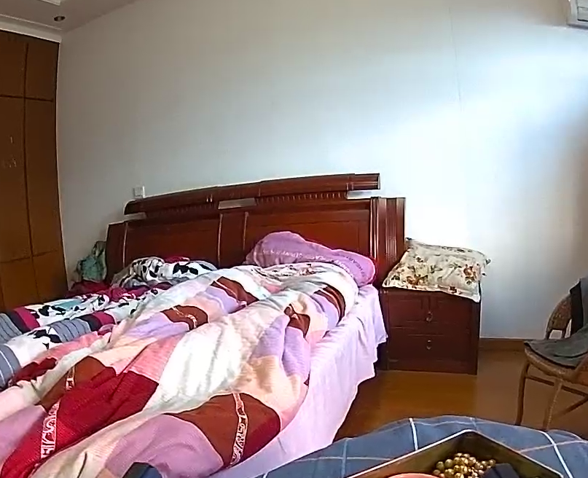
- Do you think the surface at (57, 88) or the surface at (92, 296) is closer to the camera?
- the surface at (92, 296)
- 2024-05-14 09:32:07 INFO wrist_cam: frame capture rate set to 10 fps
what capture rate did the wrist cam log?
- The wrist cam logged a capture rate of 10 fps.
- Which sits further from the lens, the surface at (418, 373) or the patchwork quilt at (167, 369)?
- the surface at (418, 373)
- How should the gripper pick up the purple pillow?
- Pinch a good fold of the fabric near an edge and lift slowly, so it doesn't slip or drag the bedding along.
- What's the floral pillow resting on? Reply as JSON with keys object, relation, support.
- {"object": "floral pillow", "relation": "on", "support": "nightstand"}
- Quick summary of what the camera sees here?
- A bedroom with an unmade bed under colourful quilts, a dark wood headboard and nightstand, a chair on the right, and a tray of gold-coloured beads in the foreground.
- Need to know the nearer one: the surface at (140, 6) or the surface at (571, 134).
- the surface at (571, 134)
